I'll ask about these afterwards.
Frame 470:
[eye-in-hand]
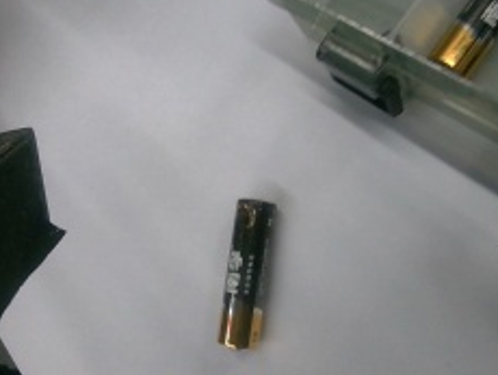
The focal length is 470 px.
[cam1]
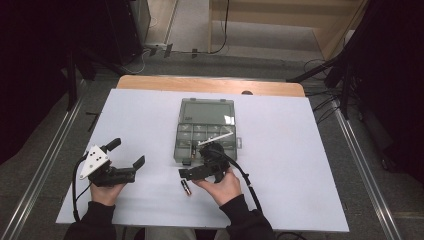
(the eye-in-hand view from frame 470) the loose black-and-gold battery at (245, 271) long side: 2 inches
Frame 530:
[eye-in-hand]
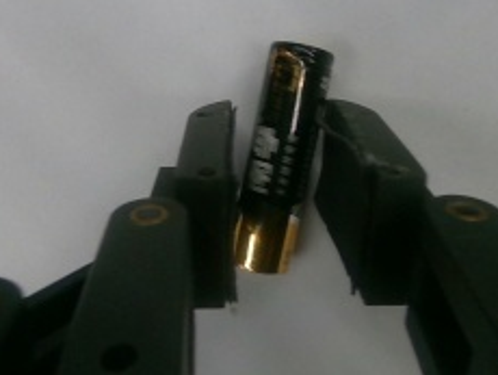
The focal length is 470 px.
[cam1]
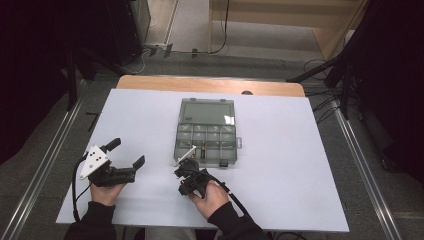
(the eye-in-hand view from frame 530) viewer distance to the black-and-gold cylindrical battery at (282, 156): 4 inches
